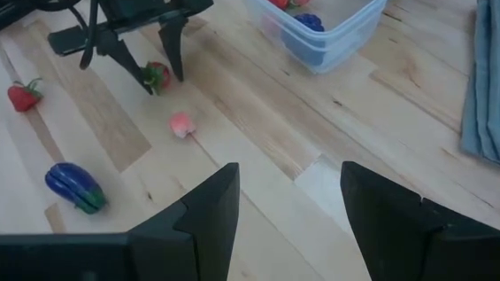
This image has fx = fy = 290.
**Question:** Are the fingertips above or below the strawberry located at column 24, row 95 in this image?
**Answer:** below

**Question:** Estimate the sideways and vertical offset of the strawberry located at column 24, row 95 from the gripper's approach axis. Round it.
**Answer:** 33 centimeters to the left and 4 centimeters down

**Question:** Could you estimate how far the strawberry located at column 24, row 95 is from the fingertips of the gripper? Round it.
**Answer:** 43 centimeters

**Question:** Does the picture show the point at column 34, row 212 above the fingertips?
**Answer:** no

